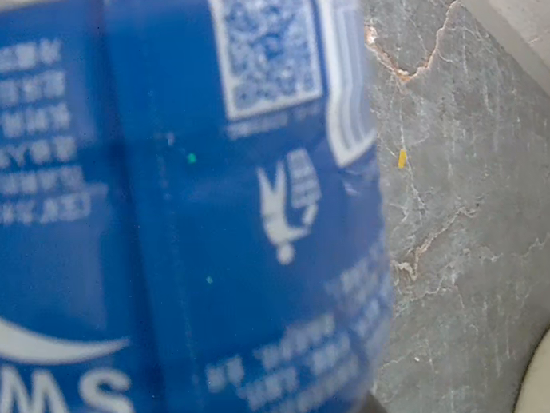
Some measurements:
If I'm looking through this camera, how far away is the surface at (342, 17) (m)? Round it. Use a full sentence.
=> The image puts the surface at (342, 17) at a depth of 0.06 m.
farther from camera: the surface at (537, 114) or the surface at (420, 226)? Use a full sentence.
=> Of the surface at (537, 114) and the surface at (420, 226), the one sitting further away is the surface at (537, 114).
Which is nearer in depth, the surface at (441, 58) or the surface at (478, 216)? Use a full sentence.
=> In the depth comparison of the surface at (441, 58) and the surface at (478, 216), the closer one is the surface at (441, 58).
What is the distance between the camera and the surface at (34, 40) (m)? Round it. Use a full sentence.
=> The surface at (34, 40) has a depth from the camera of 0.04 m.
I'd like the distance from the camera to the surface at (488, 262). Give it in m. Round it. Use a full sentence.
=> The distance between the lens and the surface at (488, 262) is 0.28 m.
